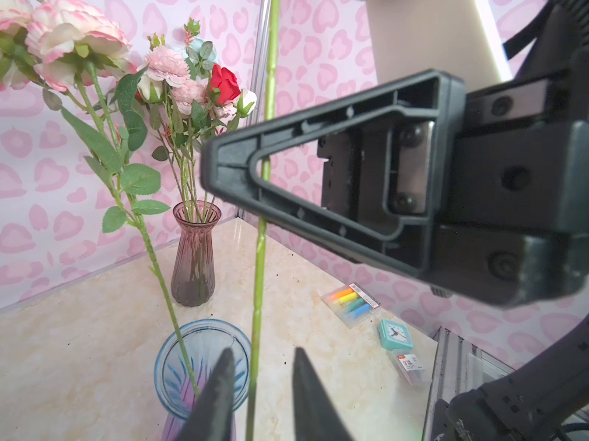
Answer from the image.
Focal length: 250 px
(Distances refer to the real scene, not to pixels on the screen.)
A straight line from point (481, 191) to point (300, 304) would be 0.597 m long.
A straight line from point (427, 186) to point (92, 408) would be 0.521 m long.
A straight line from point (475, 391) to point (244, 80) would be 0.841 m long.
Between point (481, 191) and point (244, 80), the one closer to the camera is point (481, 191).
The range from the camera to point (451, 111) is 0.090 m.
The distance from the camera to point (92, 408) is 0.343 m.
